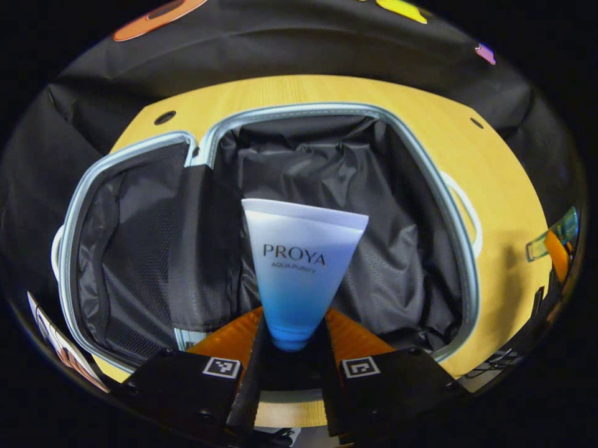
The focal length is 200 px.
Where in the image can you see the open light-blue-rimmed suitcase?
[461, 249]

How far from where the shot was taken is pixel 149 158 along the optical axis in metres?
0.208

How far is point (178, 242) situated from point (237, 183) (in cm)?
11.5

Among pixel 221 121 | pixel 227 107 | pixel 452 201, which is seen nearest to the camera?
pixel 452 201

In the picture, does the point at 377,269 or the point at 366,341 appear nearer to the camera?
the point at 366,341

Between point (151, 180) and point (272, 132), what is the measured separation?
169 millimetres

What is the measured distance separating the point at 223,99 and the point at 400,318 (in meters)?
0.532

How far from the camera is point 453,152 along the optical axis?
27.5 centimetres

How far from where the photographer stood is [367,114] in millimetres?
199

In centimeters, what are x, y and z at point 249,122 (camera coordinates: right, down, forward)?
(-5.6, -13.2, 19.5)

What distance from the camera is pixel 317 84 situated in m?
0.348

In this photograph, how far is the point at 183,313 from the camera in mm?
111

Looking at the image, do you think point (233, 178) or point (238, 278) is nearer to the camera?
point (238, 278)

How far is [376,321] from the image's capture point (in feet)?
0.545

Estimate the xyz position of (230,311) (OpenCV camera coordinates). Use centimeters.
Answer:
(-5.5, 8.0, 14.0)

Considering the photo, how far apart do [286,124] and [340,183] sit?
103mm

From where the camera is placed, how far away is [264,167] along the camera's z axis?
23.3 centimetres

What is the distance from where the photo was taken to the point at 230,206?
19.2 cm
